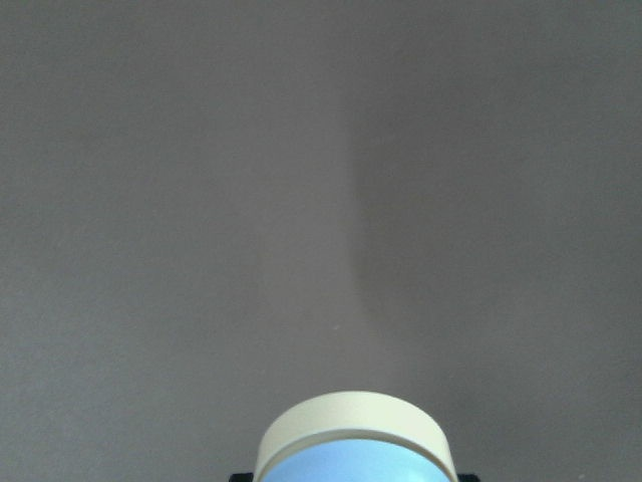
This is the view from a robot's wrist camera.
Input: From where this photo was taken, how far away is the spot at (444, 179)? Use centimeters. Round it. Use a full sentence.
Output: The spot at (444, 179) lies at roughly 20 cm from the camera.
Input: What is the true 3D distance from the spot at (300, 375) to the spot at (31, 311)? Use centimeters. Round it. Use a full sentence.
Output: The segment joining the spot at (300, 375) and the spot at (31, 311) has a length of 12 cm.
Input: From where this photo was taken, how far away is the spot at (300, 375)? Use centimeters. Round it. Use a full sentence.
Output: Along the camera's viewing axis, the spot at (300, 375) is 22 cm out.
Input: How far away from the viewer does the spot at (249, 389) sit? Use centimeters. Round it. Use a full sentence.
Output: In this image, the depth of the spot at (249, 389) is roughly 22 cm.
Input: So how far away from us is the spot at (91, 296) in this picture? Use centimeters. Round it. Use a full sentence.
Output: The estimated depth of the spot at (91, 296) from the camera is 20 cm.
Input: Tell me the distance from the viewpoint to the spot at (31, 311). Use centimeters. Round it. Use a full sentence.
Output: From the look of it, the spot at (31, 311) is 20 cm from the camera.
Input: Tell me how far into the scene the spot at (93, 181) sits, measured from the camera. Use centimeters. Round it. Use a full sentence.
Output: The estimated depth of the spot at (93, 181) from the camera is 19 cm.
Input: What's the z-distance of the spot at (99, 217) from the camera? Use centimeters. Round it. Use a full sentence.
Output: The distance between the lens and the spot at (99, 217) is 19 cm.
